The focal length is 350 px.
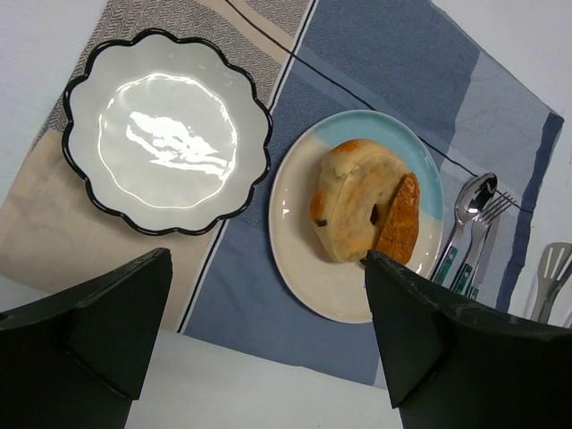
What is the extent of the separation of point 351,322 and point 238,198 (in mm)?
174

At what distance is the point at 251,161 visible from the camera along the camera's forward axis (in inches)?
10.99

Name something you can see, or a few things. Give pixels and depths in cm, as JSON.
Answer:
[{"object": "pale round bun", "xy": [350, 210], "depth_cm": 28.7}, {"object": "empty scalloped white plate", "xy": [165, 134], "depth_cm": 27.0}]

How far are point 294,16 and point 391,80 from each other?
119mm

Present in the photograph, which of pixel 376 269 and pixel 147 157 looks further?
pixel 147 157

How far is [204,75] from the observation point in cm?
27.0

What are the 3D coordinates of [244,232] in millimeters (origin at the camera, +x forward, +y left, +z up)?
(306, 30, -13)

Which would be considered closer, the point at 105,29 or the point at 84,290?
the point at 84,290

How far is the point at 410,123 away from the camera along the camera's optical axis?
37.6cm

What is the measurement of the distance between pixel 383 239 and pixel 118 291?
0.848 ft

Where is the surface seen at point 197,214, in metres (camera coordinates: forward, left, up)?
(0.271, 0.063, 0.003)

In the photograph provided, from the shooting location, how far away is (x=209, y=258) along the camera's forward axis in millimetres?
296

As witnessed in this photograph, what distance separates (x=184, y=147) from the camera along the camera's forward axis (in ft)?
0.905

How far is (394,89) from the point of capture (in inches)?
14.35

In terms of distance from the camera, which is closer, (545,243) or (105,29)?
(105,29)

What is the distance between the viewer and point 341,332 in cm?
35.2

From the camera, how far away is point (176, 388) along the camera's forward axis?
0.955 feet

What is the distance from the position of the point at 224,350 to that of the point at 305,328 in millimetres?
79
